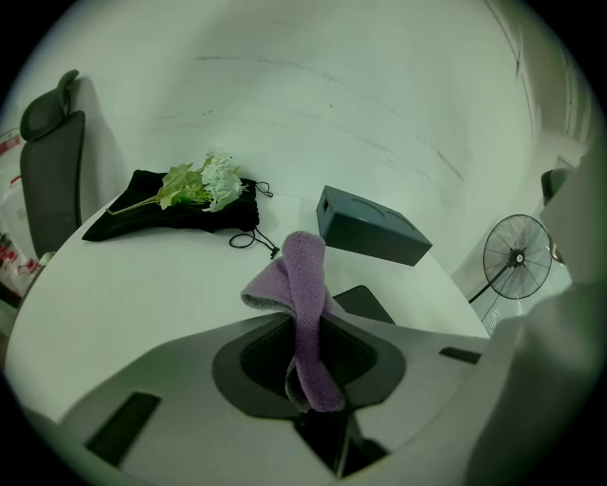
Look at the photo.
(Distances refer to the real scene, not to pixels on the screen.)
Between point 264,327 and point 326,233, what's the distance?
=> approx. 0.190m
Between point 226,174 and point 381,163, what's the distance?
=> approx. 0.407m
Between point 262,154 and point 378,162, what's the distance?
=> approx. 0.323m
